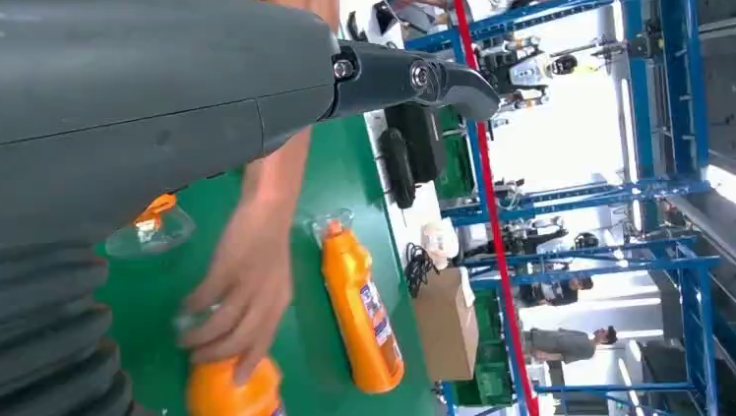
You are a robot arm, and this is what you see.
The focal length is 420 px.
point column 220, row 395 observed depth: 362 mm.
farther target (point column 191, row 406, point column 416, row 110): Point column 416, row 110.
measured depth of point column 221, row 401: 362 mm.
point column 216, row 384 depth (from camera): 363 mm.
